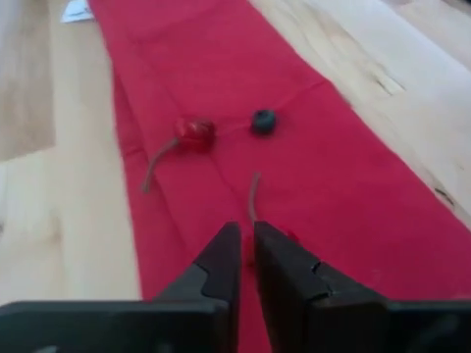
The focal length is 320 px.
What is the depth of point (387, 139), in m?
0.176
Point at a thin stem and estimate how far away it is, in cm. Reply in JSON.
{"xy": [253, 194], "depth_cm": 15.9}
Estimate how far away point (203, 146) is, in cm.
17.3
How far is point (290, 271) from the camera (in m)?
0.069
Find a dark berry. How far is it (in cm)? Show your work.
Position in the image: (264, 121)
Edges: (251, 123), (276, 123)
Span in pixels = 276 − 251 = 25 px
Actual span ≈ 1.4 cm
Distance from the camera = focal length × actual span / span in pixels = 320 × 1.4 / 25 = 17.9 cm
